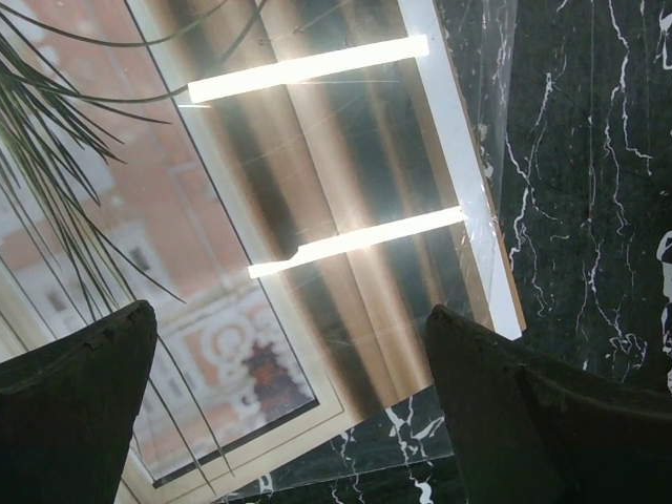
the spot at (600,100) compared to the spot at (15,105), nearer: spot at (15,105)
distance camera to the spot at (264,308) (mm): 232
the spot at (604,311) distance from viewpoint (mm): 314
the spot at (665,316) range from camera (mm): 333
